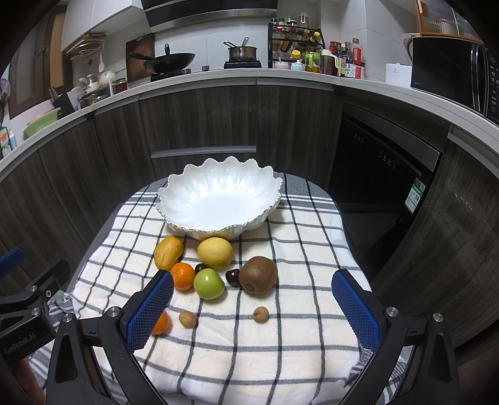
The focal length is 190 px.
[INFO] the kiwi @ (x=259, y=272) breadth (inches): 2.4
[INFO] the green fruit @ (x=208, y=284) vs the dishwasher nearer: green fruit
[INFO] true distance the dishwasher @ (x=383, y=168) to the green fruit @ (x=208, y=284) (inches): 22.3
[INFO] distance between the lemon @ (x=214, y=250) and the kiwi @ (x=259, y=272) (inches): 3.2
